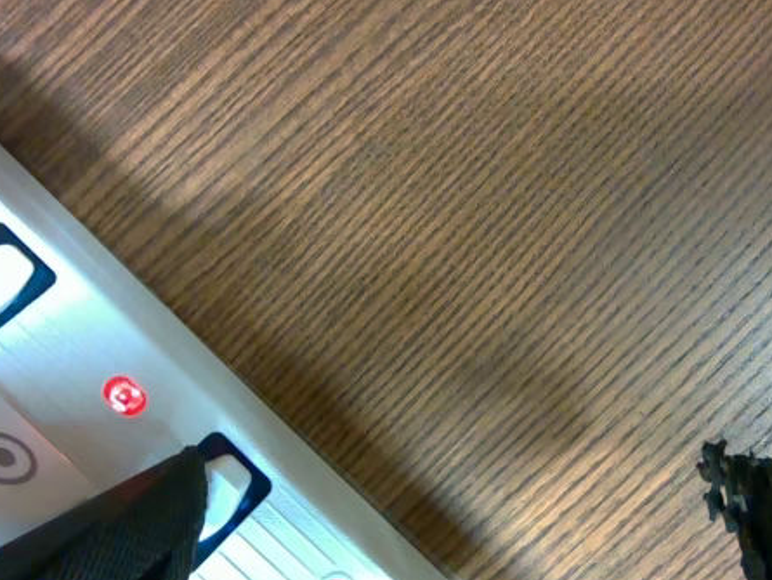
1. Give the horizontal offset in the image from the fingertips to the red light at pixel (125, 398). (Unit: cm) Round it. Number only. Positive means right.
-6
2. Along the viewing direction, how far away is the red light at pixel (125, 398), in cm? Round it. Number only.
10
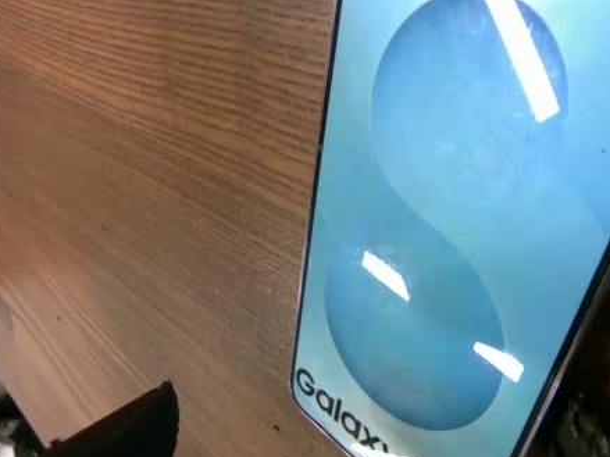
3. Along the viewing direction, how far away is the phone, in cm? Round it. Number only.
7
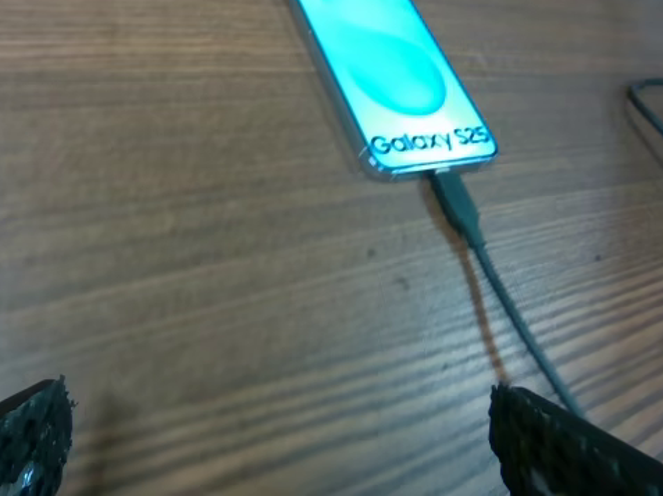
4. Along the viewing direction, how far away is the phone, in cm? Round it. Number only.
19
